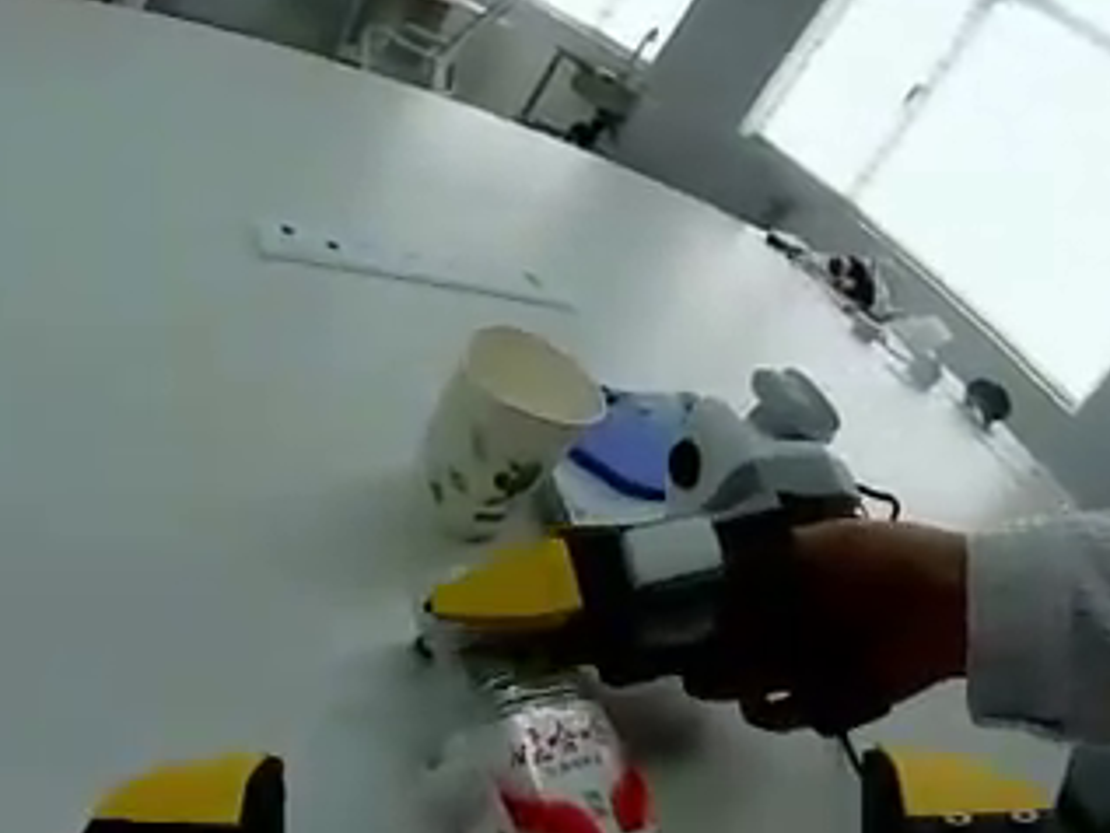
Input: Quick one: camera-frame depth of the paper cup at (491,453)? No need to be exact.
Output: 30 cm.
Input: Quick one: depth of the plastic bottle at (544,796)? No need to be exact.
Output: 19 cm.
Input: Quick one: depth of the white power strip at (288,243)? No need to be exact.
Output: 45 cm.
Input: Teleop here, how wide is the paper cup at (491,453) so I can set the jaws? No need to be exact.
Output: 5 cm.
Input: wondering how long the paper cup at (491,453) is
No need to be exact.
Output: 9 cm.
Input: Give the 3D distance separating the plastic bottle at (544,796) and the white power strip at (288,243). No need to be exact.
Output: 40 cm.
